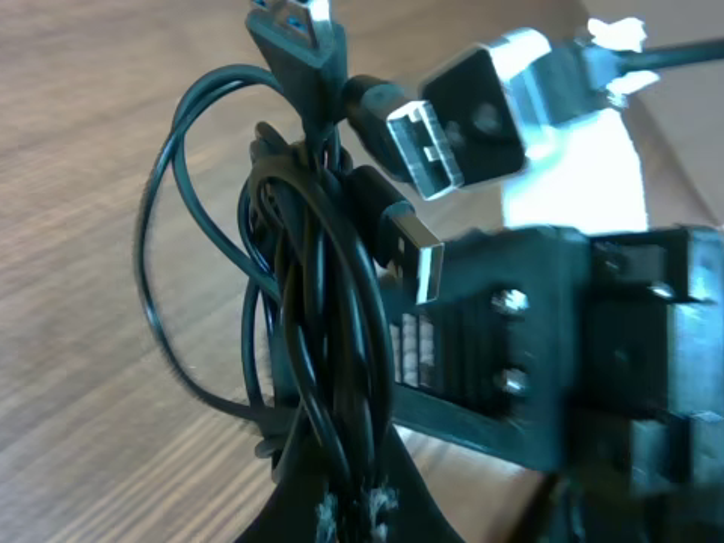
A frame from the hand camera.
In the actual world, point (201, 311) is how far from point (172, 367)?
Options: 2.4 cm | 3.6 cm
3.6 cm
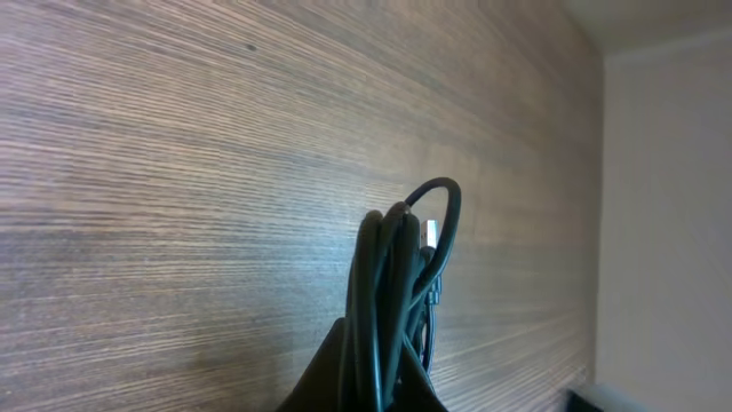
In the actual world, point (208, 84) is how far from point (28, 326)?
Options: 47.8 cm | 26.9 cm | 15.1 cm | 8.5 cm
15.1 cm
